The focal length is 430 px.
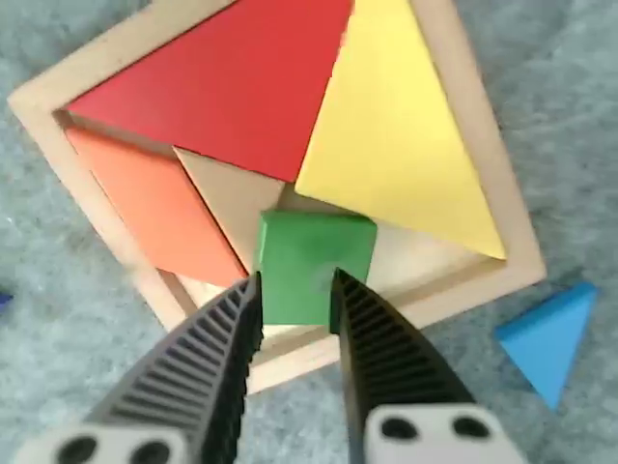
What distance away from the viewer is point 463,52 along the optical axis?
0.12 meters

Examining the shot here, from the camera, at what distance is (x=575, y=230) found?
0.14 metres

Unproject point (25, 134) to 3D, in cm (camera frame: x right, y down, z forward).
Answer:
(-9.3, -3.2, 14.4)

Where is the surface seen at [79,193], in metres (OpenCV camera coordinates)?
(-0.073, -0.012, 0.141)

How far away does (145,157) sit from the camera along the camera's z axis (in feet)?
0.44

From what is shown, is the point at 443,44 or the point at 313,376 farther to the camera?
the point at 313,376

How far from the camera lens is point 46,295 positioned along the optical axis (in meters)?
0.16

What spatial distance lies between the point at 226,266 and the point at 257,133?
4.5 cm

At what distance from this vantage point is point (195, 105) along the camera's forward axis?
127 millimetres

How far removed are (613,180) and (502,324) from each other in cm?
5.9

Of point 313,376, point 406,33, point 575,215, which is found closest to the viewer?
point 406,33

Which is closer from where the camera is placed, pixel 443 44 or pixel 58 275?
pixel 443 44

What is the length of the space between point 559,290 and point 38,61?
0.19 metres

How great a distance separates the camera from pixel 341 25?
4.63 inches

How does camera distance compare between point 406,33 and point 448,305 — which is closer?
point 406,33

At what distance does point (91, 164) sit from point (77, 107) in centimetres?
1.7

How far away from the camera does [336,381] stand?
170mm

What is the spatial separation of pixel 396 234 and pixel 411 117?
0.130ft

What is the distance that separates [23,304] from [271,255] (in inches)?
4.11

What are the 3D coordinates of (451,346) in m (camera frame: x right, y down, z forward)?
(0.053, 0.042, 0.161)

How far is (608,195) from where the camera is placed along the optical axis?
13.9cm

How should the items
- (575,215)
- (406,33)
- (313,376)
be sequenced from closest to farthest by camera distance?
1. (406,33)
2. (575,215)
3. (313,376)

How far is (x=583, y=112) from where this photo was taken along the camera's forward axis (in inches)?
5.14
